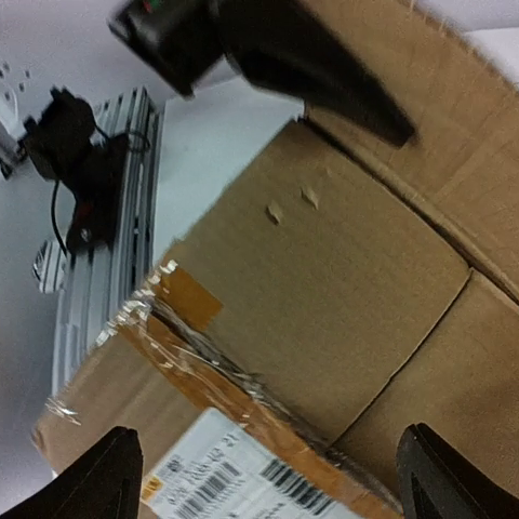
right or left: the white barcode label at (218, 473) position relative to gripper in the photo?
left
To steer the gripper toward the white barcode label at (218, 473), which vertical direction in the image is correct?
down
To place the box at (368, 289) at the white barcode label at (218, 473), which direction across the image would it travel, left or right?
left
